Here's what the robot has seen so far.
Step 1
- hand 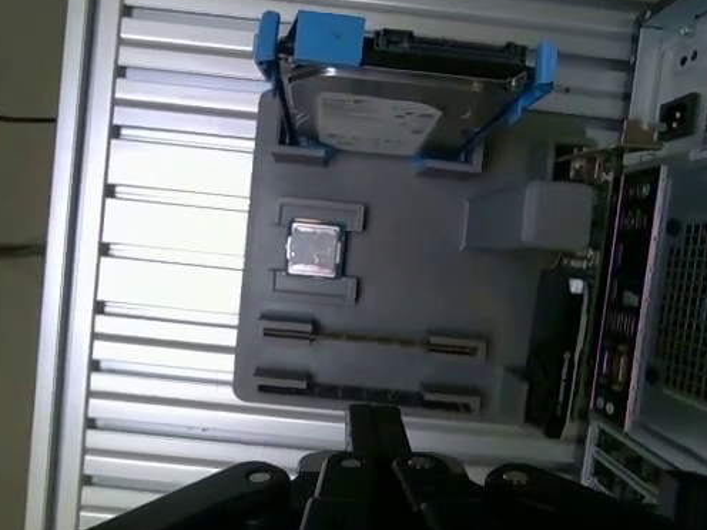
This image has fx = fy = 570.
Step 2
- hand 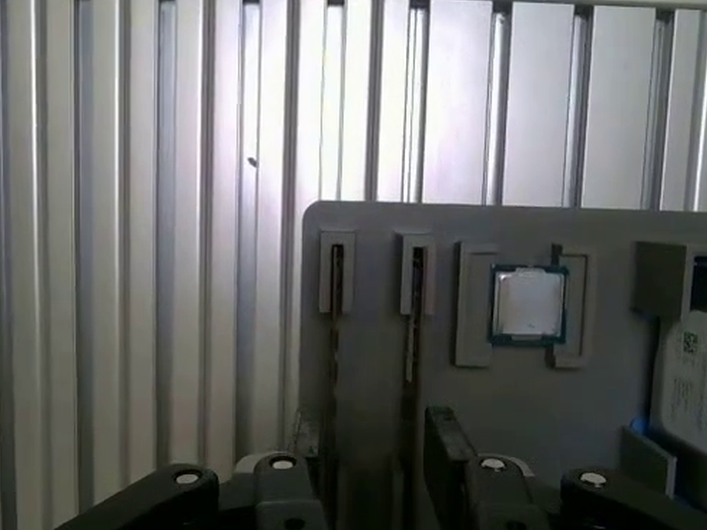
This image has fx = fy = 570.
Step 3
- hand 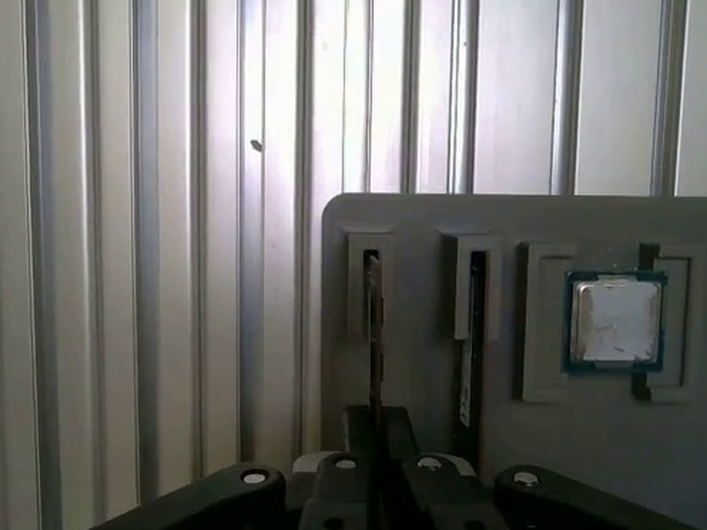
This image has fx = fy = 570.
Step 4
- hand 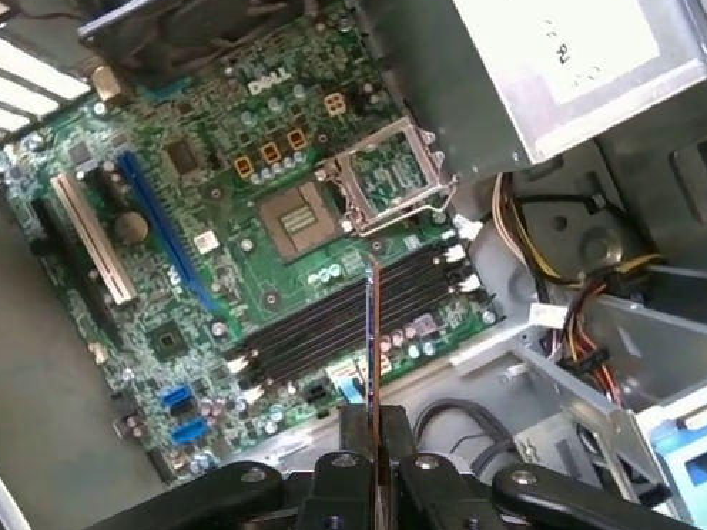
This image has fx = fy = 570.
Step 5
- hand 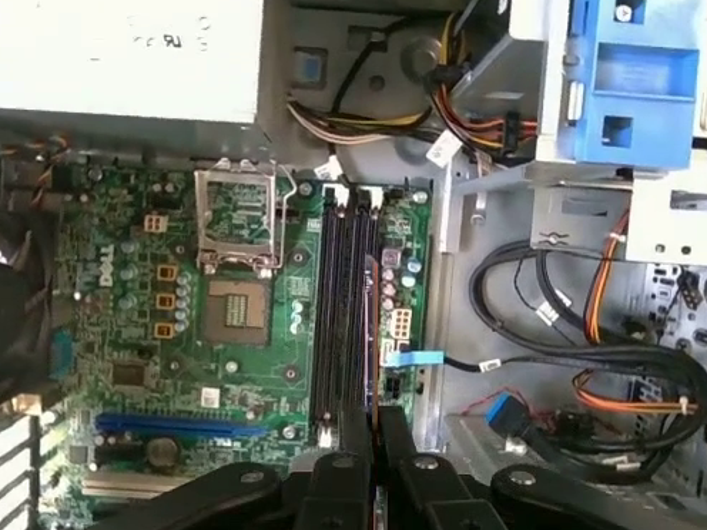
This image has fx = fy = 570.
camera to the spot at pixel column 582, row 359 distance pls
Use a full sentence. From where the picture was taken, the spot at pixel column 582, row 359 is about 349 mm away.
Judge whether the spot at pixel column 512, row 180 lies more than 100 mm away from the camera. yes
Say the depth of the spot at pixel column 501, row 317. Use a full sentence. The camera depth at the spot at pixel column 501, row 317 is 381 mm.
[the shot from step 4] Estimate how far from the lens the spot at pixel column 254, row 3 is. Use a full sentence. The spot at pixel column 254, row 3 is at a depth of 258 mm.
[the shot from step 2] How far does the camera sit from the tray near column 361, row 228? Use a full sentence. Looking through the camera, the tray near column 361, row 228 is about 266 mm away.
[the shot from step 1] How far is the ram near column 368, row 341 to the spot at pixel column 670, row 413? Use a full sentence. The distance of the ram near column 368, row 341 from the spot at pixel column 670, row 413 is about 175 mm.
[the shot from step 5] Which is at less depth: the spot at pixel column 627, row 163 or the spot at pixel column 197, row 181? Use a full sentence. Out of the spot at pixel column 627, row 163 and the spot at pixel column 197, row 181, closest to the camera is the spot at pixel column 627, row 163.
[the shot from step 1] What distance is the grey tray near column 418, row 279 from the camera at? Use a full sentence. The distance from the camera to the grey tray near column 418, row 279 is 373 mm.
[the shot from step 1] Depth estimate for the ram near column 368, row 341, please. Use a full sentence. The range from the camera to the ram near column 368, row 341 is 372 mm.
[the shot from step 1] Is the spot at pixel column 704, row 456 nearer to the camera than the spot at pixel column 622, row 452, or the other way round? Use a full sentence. The nearer to the camera, of the spot at pixel column 622, row 452 and the spot at pixel column 704, row 456, is the spot at pixel column 704, row 456.
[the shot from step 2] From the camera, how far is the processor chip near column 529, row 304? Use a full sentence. Seen from the camera, the processor chip near column 529, row 304 lies at a depth of 262 mm.
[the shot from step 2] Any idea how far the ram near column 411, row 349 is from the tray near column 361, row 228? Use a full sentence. The tray near column 361, row 228 lies at a distance from the ram near column 411, row 349 of about 62 mm.
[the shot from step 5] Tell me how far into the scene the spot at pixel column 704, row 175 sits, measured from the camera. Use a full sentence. The depth of the spot at pixel column 704, row 175 is 215 mm.
